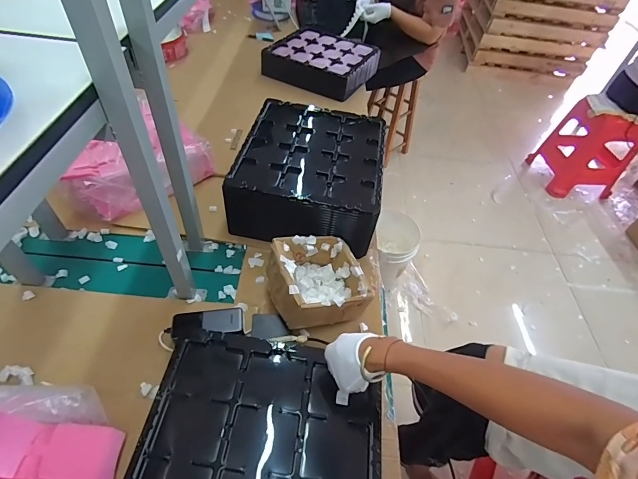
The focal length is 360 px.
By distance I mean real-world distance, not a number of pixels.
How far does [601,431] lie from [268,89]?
142.1cm

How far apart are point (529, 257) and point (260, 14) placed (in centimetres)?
204.9

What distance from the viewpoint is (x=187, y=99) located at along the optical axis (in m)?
1.306

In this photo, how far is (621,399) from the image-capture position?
76.5 cm

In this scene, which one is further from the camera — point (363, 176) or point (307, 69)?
point (307, 69)

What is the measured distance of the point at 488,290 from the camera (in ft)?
6.313

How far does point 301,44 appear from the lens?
155.7cm

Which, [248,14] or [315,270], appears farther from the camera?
[248,14]

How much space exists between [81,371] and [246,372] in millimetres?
332

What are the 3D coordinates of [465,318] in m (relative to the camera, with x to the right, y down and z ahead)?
(0.723, 0.387, 1.778)

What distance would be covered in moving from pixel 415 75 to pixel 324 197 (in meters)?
1.631

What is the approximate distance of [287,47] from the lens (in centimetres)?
152.4

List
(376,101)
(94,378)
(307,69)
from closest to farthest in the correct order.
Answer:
(94,378) < (307,69) < (376,101)

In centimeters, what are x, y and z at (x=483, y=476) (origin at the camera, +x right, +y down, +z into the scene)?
(51.3, 73.8, 112.4)

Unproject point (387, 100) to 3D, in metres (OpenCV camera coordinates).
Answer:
(0.472, -0.956, 2.483)

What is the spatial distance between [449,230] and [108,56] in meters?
2.118

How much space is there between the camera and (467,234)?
219.8 centimetres

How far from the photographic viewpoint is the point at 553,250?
2.174 m

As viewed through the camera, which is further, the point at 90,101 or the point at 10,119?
the point at 90,101

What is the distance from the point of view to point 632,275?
2.101 meters

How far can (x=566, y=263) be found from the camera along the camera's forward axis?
2.109 m

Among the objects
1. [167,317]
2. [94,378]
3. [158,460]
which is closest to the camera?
[158,460]

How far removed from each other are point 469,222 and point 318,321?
1830 millimetres
